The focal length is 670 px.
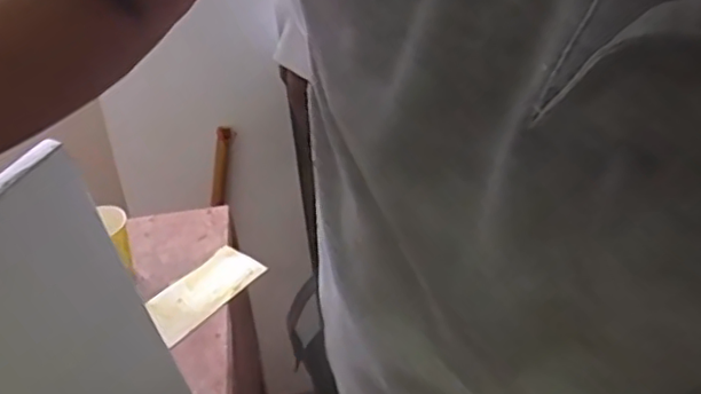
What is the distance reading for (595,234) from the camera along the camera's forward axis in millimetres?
251

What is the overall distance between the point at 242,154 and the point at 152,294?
548 millimetres

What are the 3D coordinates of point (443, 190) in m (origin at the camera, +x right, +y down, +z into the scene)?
(0.039, -0.003, 0.280)

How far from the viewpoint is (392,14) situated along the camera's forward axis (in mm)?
247

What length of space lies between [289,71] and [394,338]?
0.790m

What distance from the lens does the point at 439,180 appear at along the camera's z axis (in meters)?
0.278

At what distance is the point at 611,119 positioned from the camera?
0.215 m

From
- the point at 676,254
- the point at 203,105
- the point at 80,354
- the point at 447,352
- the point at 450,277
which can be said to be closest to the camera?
the point at 676,254

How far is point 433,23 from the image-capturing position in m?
0.239

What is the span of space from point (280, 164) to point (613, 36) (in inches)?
47.03

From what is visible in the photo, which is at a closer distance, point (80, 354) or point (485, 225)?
point (485, 225)

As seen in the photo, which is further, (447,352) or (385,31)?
(447,352)

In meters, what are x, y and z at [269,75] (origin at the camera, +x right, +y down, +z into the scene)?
(-0.158, -0.239, 1.307)

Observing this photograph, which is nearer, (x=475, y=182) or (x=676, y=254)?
(x=676, y=254)

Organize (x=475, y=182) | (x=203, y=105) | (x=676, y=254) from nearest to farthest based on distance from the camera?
(x=676, y=254) < (x=475, y=182) < (x=203, y=105)

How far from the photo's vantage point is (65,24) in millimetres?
353

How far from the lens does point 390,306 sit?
36.0cm

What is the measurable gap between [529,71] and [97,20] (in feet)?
0.812

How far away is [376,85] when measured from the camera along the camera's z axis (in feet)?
0.895

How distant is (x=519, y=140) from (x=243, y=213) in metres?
1.152

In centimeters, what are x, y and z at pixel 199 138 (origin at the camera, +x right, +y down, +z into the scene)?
(-28.9, -11.3, 128.1)

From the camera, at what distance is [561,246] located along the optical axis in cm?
26.4

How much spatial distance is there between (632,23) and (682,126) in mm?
36
